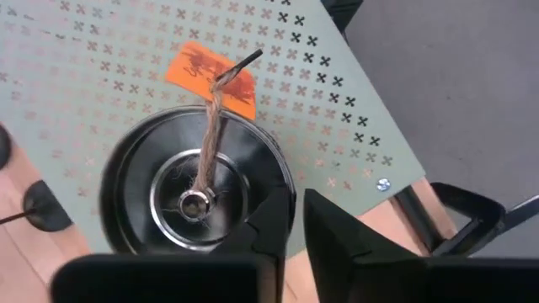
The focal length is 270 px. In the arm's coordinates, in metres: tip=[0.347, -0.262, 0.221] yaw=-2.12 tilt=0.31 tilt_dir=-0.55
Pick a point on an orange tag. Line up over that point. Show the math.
Orange tag: pixel (197, 66)
Spot straight below the gripper: (286, 176)
Offset right in the image ≈ -0.059 m
Offset up in the image ≈ 0.074 m
Image right, in the arm's axes = (cos(yaw), sin(yaw)) = (cos(-2.12), sin(-2.12)) = (-0.522, -0.853)
Image up, in the arm's axes = (-sin(yaw), cos(yaw)) = (0.853, -0.522)
Move = offset right * image right + offset up * image up = -0.059 * (-0.522, -0.853) + 0.074 * (0.853, -0.522) = (0.094, 0.012) m
Target = tip + move = (0.347, -0.262) + (0.094, 0.012) = (0.441, -0.250) m
Length of the move = sqrt(0.094^2 + 0.012^2) = 0.095 m
Lined up before the move (within 0.02 m)? 0.095 >= 0.02, so no
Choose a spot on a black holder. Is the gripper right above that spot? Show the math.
Black holder: pixel (44, 213)
Spot straight below the gripper: (286, 176)
Offset right in the image ≈ -0.291 m
Offset up in the image ≈ -0.065 m
Image right, in the arm's axes = (cos(yaw), sin(yaw)) = (cos(-2.12), sin(-2.12)) = (-0.522, -0.853)
Image up, in the arm's axes = (-sin(yaw), cos(yaw)) = (0.853, -0.522)
Move = offset right * image right + offset up * image up = -0.291 * (-0.522, -0.853) + (-0.065) * (0.853, -0.522) = (0.096, 0.282) m
Target = tip + move = (0.347, -0.262) + (0.096, 0.282) = (0.443, 0.020) m
Length of the move = sqrt(0.096^2 + 0.282^2) = 0.298 m
Lined up (within 0.02 m)? 0.298 >= 0.02, so no
